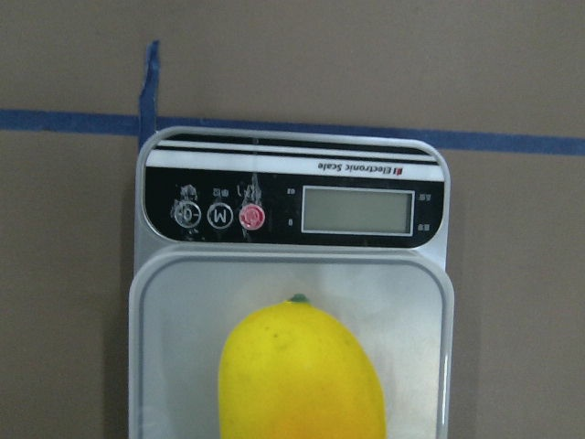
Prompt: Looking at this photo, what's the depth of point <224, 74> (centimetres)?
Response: That's 21.1 centimetres.

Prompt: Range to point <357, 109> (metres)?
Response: Approximately 0.219 metres.

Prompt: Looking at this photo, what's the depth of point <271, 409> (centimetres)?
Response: Point <271, 409> sits about 14.8 centimetres away.

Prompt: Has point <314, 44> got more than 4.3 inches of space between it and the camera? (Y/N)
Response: Y

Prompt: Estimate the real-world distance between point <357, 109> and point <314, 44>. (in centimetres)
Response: About 3.9 centimetres.

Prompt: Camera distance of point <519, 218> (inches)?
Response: Maybe 9.1 inches.

